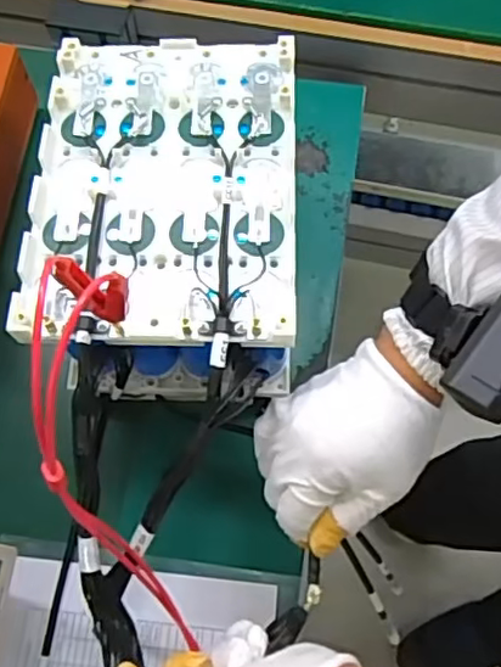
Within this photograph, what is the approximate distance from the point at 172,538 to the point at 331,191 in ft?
1.075

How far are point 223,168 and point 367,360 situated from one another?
0.525 feet

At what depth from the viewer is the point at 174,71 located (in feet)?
1.624

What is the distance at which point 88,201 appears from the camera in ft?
1.496

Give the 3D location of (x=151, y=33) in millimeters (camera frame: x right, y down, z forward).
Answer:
(-104, -315, 690)

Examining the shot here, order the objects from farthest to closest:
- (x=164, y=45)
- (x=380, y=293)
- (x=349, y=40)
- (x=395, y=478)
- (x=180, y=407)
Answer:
(x=380, y=293)
(x=349, y=40)
(x=180, y=407)
(x=164, y=45)
(x=395, y=478)

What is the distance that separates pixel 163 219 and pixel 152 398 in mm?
171

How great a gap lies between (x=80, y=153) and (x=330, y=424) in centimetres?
24.9

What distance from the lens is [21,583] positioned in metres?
0.529

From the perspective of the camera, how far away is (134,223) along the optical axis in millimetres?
450

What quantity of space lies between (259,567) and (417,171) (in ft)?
2.476

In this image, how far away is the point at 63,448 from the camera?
1.346 feet

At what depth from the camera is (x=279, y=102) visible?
0.479 m

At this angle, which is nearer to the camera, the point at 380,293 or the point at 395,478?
the point at 395,478

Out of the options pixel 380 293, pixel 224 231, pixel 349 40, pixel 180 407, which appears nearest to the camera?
pixel 224 231

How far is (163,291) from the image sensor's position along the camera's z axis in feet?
1.427

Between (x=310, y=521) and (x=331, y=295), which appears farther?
(x=331, y=295)

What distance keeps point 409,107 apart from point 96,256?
0.445m

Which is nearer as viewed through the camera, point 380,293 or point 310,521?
point 310,521

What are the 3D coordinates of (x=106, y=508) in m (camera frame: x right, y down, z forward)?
(-0.110, 0.131, 0.542)

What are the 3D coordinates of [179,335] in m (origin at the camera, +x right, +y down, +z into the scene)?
(-0.044, 0.000, 0.423)

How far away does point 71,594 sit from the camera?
0.526 meters

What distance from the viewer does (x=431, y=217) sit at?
999mm
